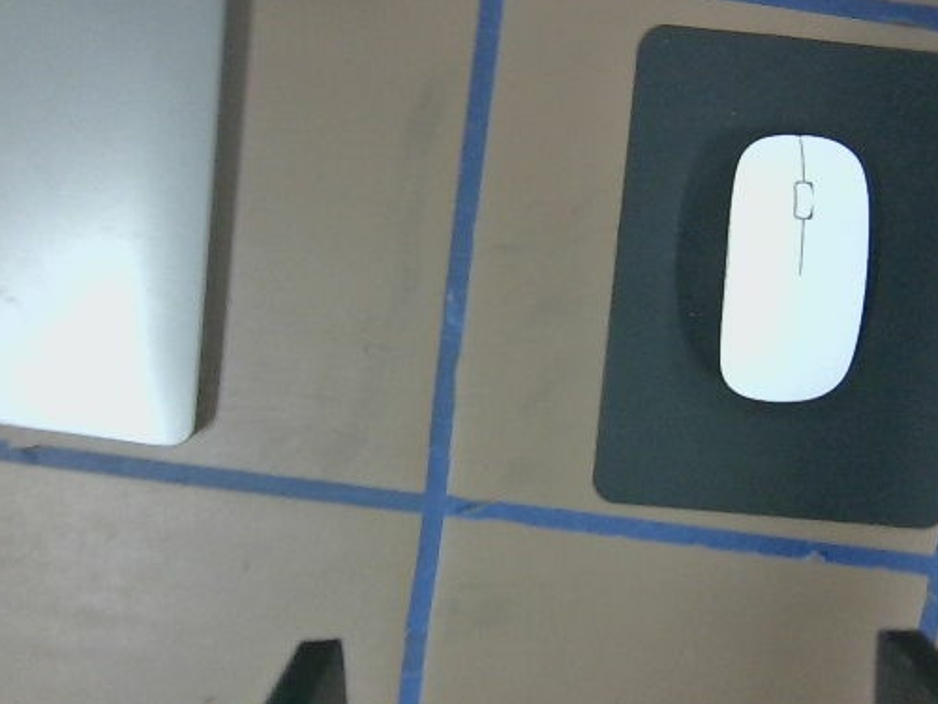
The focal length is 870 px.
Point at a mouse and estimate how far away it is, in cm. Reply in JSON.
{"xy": [796, 256], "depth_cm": 35.7}
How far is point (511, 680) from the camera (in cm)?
41.1
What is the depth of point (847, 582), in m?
0.408
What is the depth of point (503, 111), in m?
0.369
